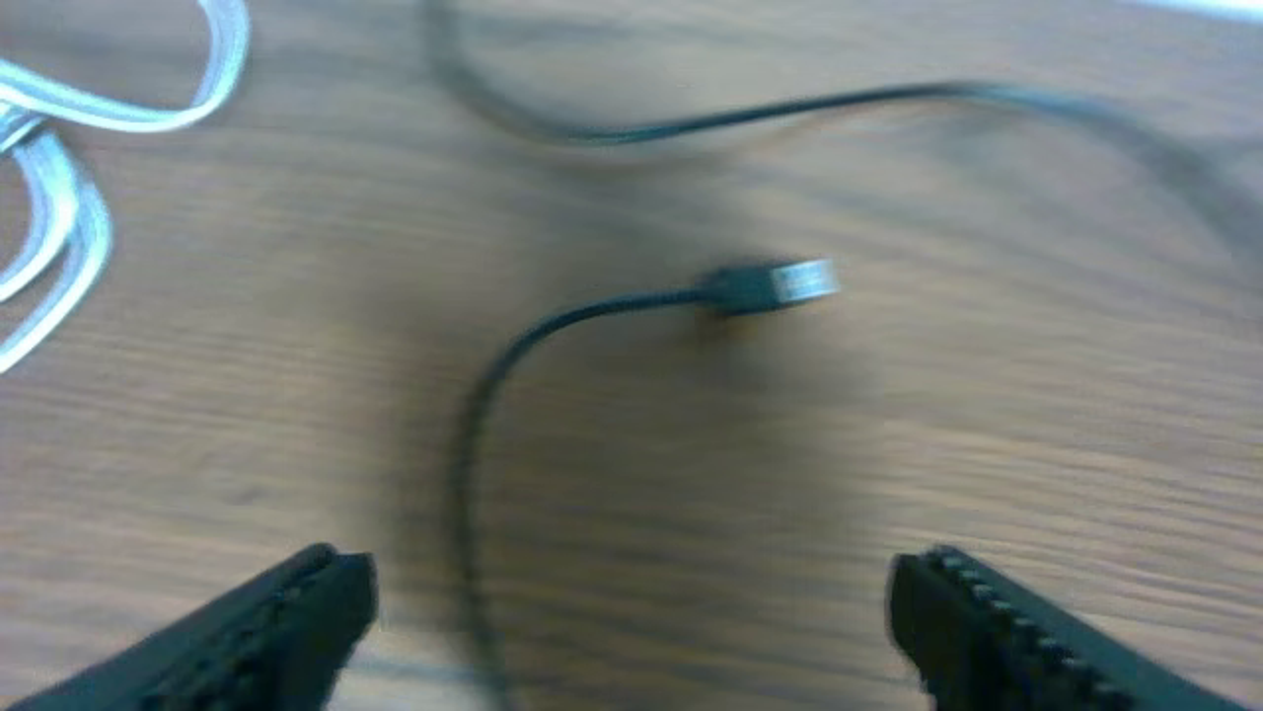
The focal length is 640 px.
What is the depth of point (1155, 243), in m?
0.233
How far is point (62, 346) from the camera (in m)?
0.187
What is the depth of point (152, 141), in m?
0.213
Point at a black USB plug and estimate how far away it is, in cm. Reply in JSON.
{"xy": [746, 289], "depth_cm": 21.0}
